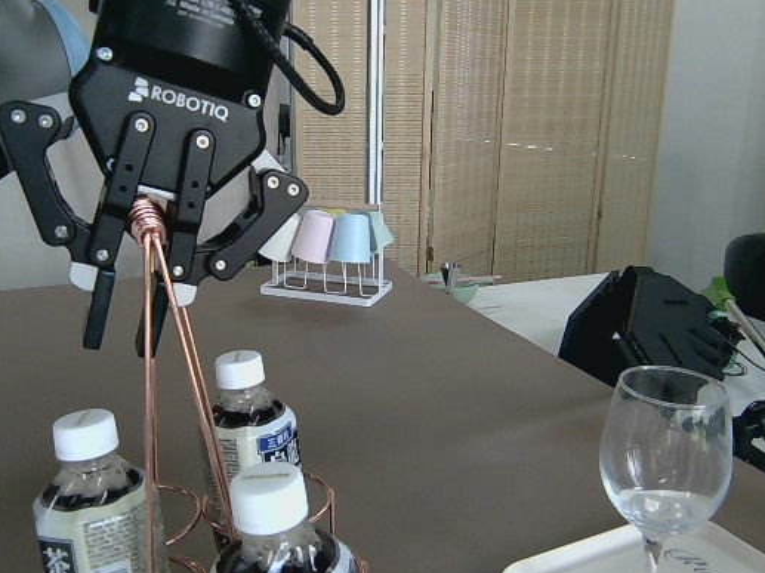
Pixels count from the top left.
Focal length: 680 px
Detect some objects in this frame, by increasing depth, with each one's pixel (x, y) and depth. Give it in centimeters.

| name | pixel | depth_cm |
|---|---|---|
| plastic bottle with white cap | [253, 427] | 43.2 |
| pastel cup | [351, 239] | 120.6 |
| pastel cup | [311, 243] | 123.0 |
| pastel cup | [381, 236] | 128.9 |
| white cup rack | [354, 285] | 134.6 |

